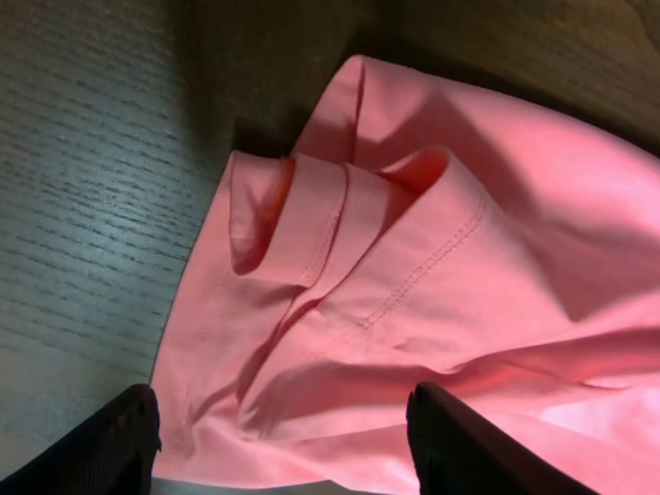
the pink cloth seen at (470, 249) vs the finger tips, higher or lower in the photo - higher
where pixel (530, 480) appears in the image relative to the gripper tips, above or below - below
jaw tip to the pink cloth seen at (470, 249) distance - 3 inches
